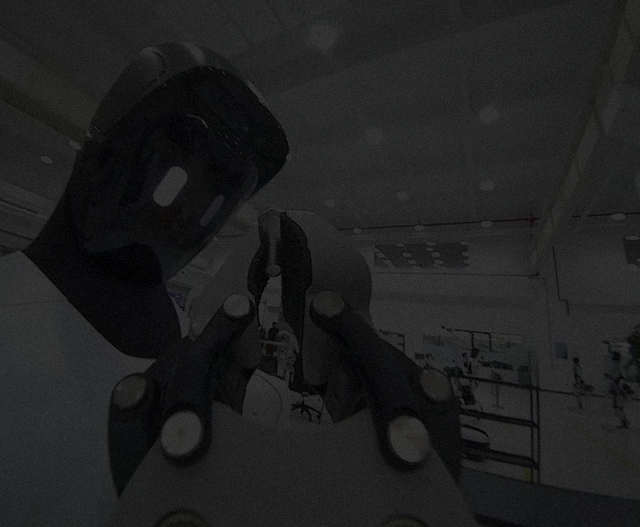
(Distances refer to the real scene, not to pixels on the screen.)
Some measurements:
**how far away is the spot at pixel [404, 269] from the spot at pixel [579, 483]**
518cm

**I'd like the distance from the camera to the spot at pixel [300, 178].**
570cm

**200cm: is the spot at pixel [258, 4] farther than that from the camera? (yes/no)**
yes

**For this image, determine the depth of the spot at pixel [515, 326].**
664cm

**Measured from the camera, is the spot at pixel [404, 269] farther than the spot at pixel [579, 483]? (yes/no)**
yes

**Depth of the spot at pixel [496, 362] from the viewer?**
637cm

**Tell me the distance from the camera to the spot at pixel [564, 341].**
613cm

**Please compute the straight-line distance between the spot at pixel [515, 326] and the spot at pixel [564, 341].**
89cm

